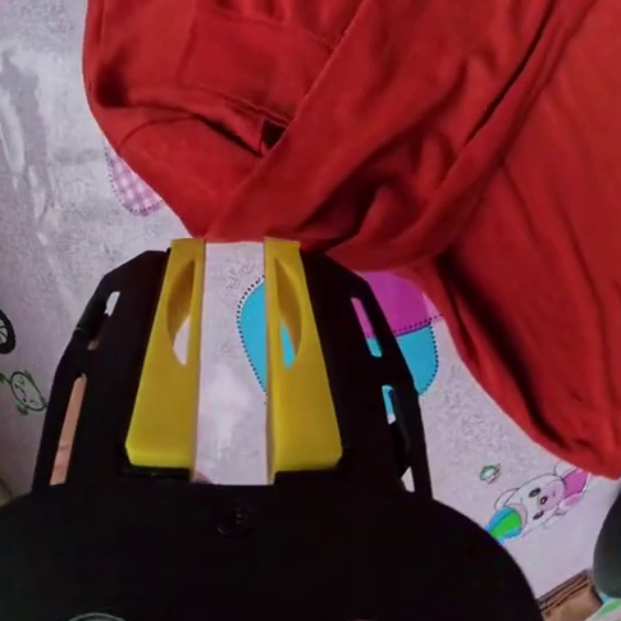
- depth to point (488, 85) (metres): 0.165
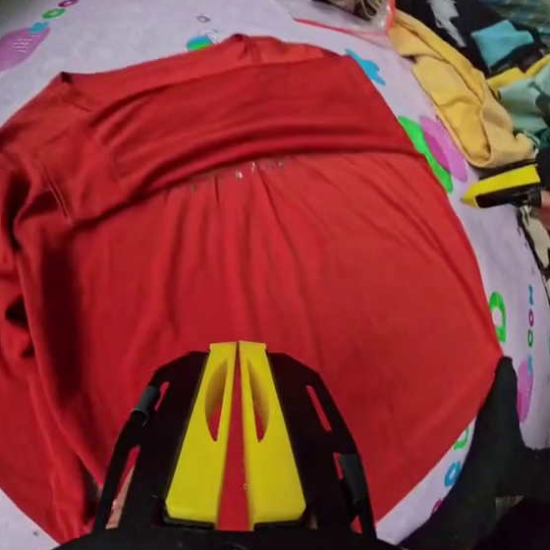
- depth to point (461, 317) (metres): 0.312
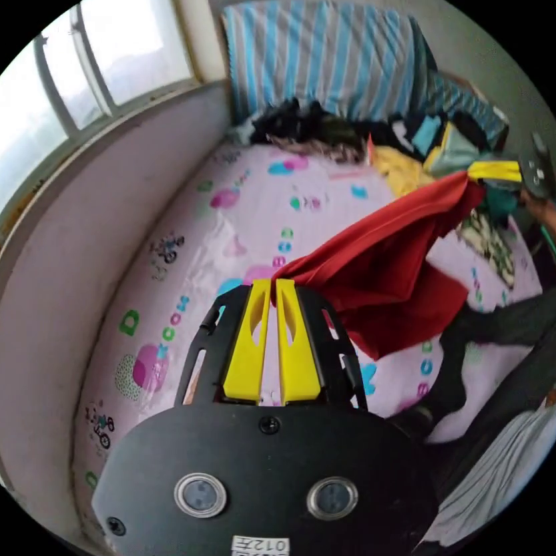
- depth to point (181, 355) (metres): 0.410
